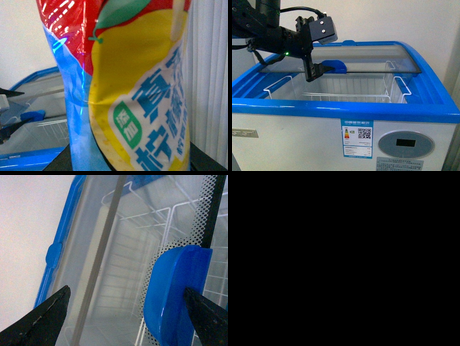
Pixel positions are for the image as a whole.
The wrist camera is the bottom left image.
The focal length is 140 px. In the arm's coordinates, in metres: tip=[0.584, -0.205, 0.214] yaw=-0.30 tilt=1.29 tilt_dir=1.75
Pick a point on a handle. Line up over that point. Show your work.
Handle: at (178, 292)
Going straight down, the gripper lands at: (142, 295)
Offset right in the image ~ 0.024 m
Offset up in the image ~ -0.001 m
Image right, in the arm's axes = (cos(yaw), sin(yaw)) = (cos(-0.30), sin(-0.30)) = (0.955, -0.296)
Image up, in the arm's axes = (-sin(yaw), cos(yaw)) = (0.296, 0.955)
Move = offset right * image right + offset up * image up = 0.024 * (0.955, -0.296) + (-0.001) * (0.296, 0.955) = (0.023, -0.008) m
Target = tip + move = (0.584, -0.205) + (0.023, -0.008) = (0.607, -0.213) m
Distance to move = sqrt(0.023**2 + (-0.008)**2) = 0.024 m
Lined up already (within 0.02 m)? 0.024 >= 0.02, so no
